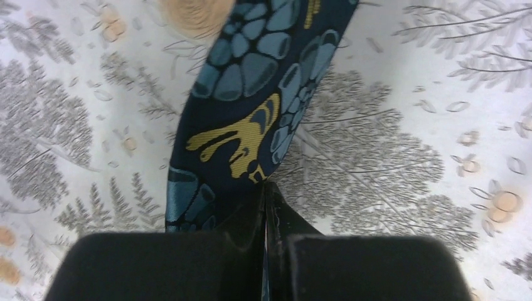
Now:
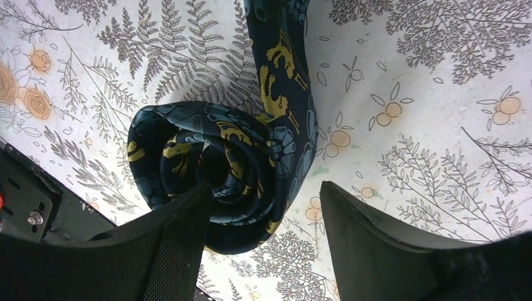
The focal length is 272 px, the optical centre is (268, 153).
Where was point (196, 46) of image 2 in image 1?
hidden
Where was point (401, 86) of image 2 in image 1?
hidden
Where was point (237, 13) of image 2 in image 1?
hidden
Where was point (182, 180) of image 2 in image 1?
out of view
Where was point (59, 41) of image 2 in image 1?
[19, 221]
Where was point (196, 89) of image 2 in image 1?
hidden
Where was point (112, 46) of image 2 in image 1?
[70, 229]
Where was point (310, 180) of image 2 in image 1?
out of view
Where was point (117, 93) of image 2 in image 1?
hidden
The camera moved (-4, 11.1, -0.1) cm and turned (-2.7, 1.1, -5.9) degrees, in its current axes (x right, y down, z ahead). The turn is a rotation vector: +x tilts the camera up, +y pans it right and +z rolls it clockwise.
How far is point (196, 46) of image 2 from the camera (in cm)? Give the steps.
Same point in image 1: hidden, so can't triangulate
Estimated depth ≈ 18.5 cm
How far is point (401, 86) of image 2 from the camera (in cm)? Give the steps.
Same point in image 1: hidden, so can't triangulate
Estimated depth ≈ 16.2 cm
